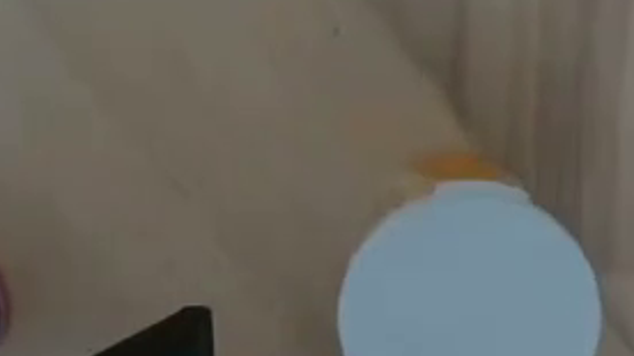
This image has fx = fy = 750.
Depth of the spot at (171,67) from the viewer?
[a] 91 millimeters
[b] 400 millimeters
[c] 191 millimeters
c

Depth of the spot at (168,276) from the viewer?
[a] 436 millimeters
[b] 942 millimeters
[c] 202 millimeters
c

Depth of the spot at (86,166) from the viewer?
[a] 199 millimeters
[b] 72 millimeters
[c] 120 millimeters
a

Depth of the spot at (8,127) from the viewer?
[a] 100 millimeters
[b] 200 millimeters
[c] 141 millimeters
b

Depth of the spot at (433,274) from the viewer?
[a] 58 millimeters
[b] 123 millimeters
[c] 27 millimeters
b

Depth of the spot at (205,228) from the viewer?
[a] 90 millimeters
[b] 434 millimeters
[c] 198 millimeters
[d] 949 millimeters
c

